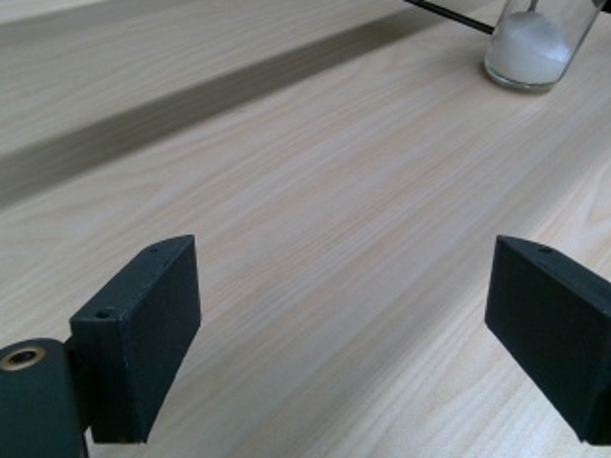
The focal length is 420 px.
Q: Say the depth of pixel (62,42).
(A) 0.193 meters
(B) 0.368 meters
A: (B)
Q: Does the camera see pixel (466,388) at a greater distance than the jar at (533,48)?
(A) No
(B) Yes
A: (A)
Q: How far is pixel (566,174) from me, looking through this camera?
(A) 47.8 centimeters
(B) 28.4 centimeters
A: (B)
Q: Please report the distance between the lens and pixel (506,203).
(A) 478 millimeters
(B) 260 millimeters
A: (B)
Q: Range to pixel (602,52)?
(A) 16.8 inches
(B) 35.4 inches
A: (A)
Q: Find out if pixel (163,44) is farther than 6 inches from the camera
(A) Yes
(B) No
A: (A)
